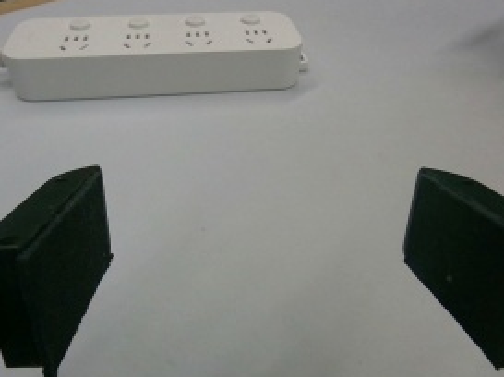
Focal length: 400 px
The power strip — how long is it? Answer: 19.4 centimetres
